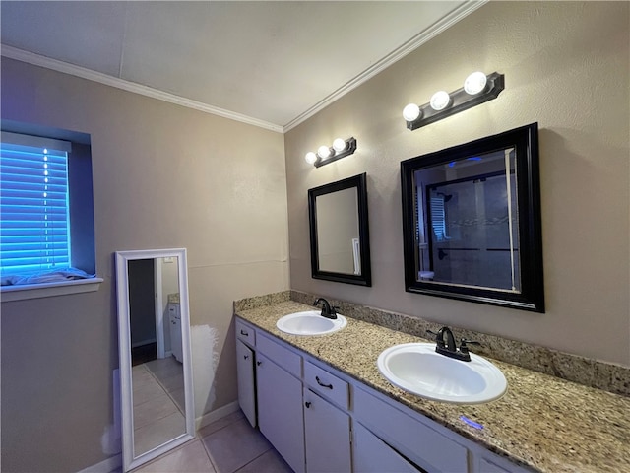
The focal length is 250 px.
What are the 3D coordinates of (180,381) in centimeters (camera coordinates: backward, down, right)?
(-183, 106, -98)

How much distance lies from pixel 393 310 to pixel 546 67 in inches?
53.8

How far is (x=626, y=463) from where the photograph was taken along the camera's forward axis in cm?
63

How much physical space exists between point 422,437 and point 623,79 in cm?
143

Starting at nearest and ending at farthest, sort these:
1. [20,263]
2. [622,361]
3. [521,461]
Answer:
[521,461] → [622,361] → [20,263]

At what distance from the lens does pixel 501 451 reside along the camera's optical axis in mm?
679

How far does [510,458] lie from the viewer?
66 cm

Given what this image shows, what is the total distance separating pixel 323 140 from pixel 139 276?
5.50ft

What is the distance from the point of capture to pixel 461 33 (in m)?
1.25

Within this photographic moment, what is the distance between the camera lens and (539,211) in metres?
1.04

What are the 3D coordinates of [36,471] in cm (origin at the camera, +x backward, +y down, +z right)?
(-138, 129, -153)

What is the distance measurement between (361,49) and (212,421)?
2.81 meters

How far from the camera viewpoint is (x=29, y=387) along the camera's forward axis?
1376 millimetres

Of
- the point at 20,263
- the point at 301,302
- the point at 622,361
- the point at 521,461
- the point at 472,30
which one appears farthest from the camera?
the point at 301,302

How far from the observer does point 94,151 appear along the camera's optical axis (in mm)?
1579

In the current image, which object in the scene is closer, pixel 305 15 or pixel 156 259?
pixel 305 15

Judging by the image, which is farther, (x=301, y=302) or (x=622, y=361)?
(x=301, y=302)

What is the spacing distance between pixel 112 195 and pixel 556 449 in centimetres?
232

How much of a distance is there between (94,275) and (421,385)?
6.59 feet

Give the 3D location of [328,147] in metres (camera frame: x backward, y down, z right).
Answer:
(-1.97, -0.70, 0.10)

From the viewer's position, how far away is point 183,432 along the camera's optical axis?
70.5 inches

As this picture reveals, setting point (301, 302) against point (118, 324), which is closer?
point (118, 324)

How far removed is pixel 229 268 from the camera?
2.10 meters
